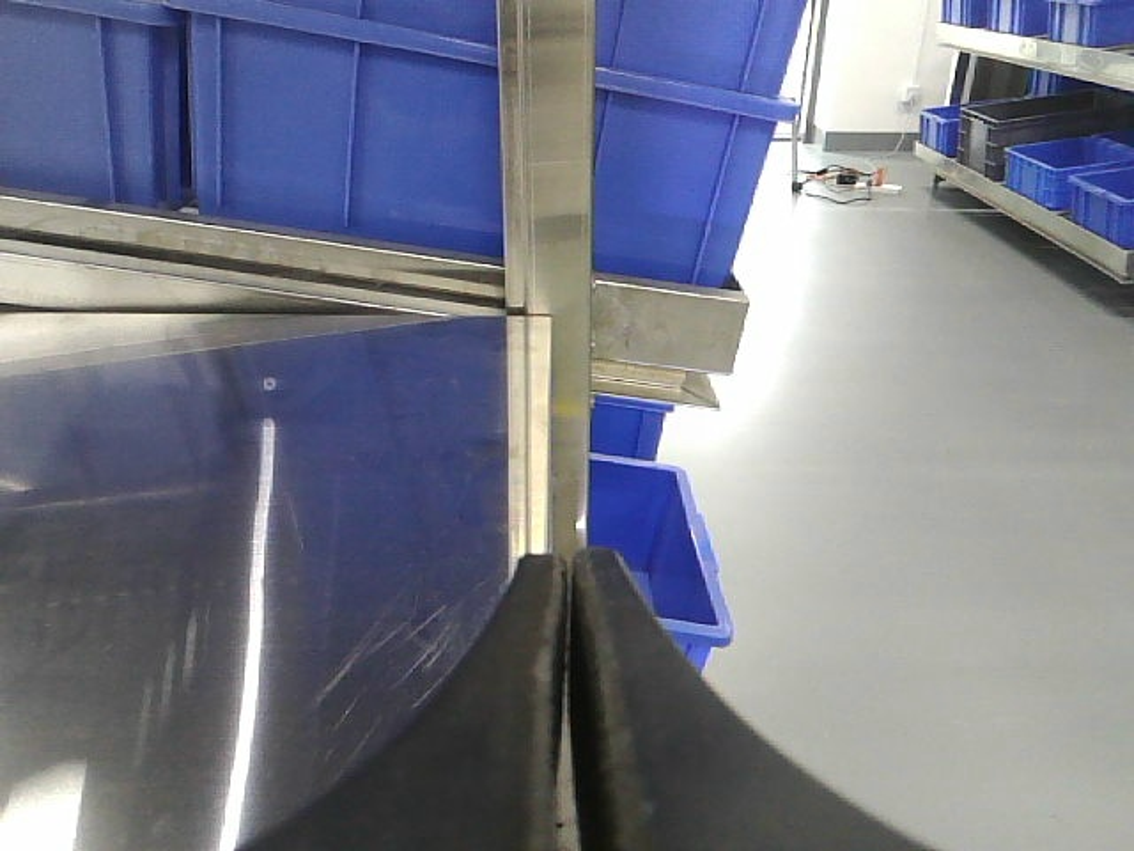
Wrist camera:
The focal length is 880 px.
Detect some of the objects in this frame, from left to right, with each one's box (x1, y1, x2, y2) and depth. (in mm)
1. blue plastic bin: [0, 0, 184, 207]; 665 mm
2. blue plastic bin: [170, 0, 804, 285]; 677 mm
3. blue plastic bin: [588, 454, 734, 670]; 1347 mm
4. blue plastic bin: [592, 395, 673, 461]; 1460 mm
5. blue plastic bin: [1005, 137, 1134, 211]; 3277 mm
6. blue plastic bin: [1068, 167, 1134, 250]; 2865 mm

